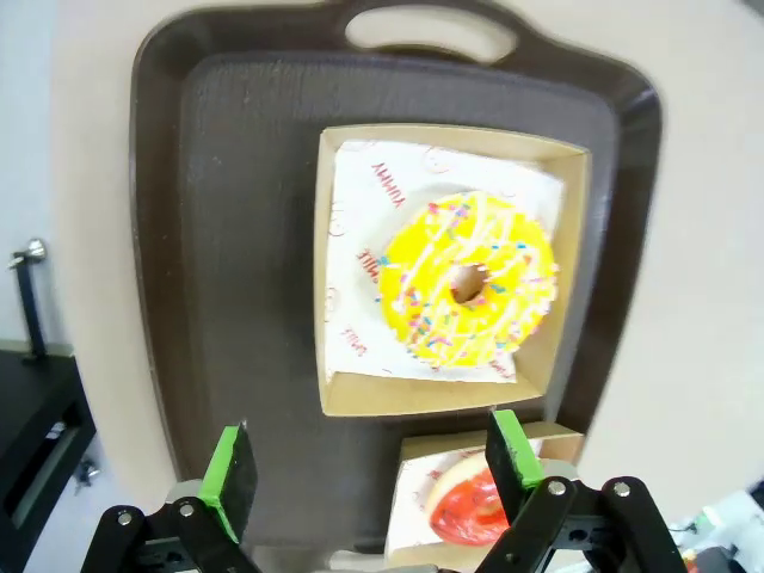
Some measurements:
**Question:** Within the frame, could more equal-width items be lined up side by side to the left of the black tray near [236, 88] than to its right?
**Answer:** no

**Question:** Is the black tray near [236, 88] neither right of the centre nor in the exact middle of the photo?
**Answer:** yes

